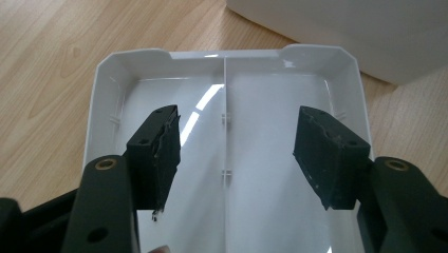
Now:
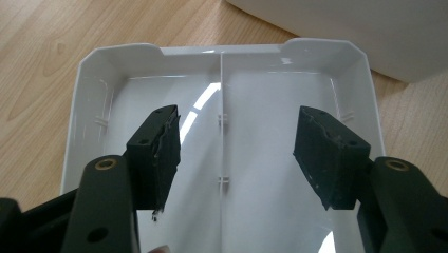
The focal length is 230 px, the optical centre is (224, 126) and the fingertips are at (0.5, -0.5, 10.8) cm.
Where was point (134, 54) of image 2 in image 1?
[145, 58]
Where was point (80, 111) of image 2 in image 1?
[97, 110]
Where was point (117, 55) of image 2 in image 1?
[130, 59]
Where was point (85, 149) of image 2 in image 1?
[100, 145]
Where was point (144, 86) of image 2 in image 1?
[153, 88]
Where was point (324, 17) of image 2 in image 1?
[319, 25]
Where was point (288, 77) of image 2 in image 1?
[287, 79]
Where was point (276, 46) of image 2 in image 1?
[275, 51]
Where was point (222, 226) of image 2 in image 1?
[225, 222]
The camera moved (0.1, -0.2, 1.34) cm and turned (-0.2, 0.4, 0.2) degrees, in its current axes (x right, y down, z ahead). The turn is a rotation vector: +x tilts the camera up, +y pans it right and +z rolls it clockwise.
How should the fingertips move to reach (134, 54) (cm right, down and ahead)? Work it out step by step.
Same point in image 1: (145, 58)
Lens distortion: small
Corrected for the turn = (145, 58) rotated by (0.2, -0.4, -0.2) degrees = (143, 57)
Disparity in x = 143 - 134 = 9 px, too small to triangulate
Estimated depth ≈ 14.5 cm
Right of the camera = (x - centre x) · depth / focal length = (134 - 224) · 14.5 / 230 = -5.7 cm
Down from the camera = (y - centre y) · depth / focal length = (54 - 126) · 14.5 / 230 = -4.5 cm
From the fingertips = (right, down, depth) - fingertips = (-5.7, -4.5, 14.5) - (0.5, -0.5, 10.8) = (-6.2, -4.0, 3.7) cm
Would closing now pinch that exact spot? no
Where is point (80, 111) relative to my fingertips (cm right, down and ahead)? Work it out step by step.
Same point in image 1: (97, 110)
Lens distortion: small
Corrected for the turn = (97, 110) rotated by (0.2, -0.4, -0.2) degrees = (95, 110)
Disparity in x = 95 - 80 = 15 px
Pixels from centre = 95 - 224 = -129 px
Depth = (focal length · move right - pixels from centre · move ahead) / disparity = (230 · 0.1 - (-129) · 1.34) / 15 = (23 - (-172.86)) / 15 = 195.86 / 15 = 13.1 cm
Right of the camera = (x - centre x) · depth / focal length = (80 - 224) · 13.1 / 230 = -8.2 cm
Down from the camera = (y - centre y) · depth / focal length = (111 - 126) · 13.1 / 230 = -0.9 cm
From the fingertips = (right, down, depth) - fingertips = (-8.2, -0.9, 13.1) - (0.5, -0.5, 10.8) = (-8.7, -0.4, 2.3) cm
Would closing now pinch that exact spot? no
